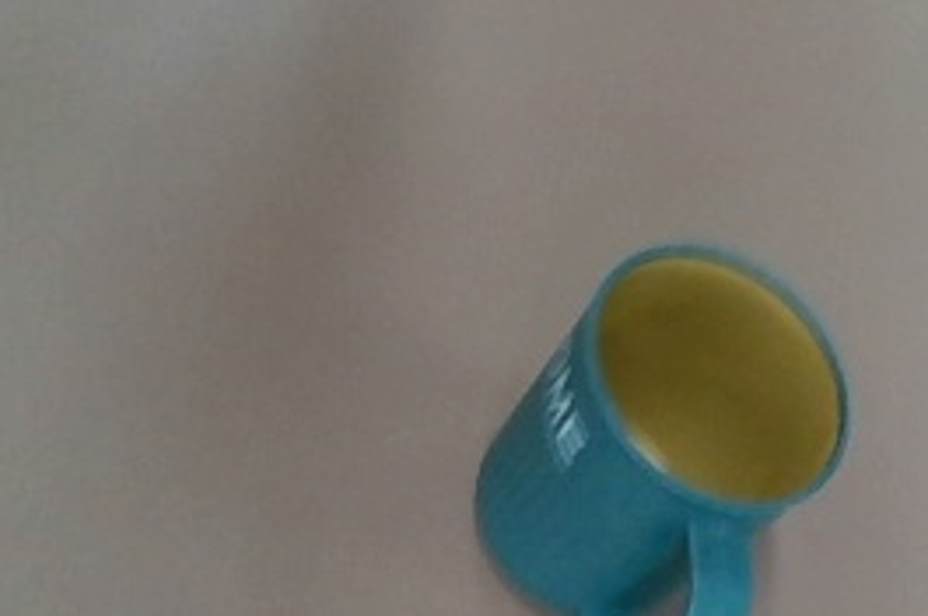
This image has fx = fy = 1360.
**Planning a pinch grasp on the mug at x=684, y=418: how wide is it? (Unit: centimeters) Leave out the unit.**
7

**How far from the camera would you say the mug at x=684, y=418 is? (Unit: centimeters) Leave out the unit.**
40

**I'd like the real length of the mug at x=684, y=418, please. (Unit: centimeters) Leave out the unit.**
12

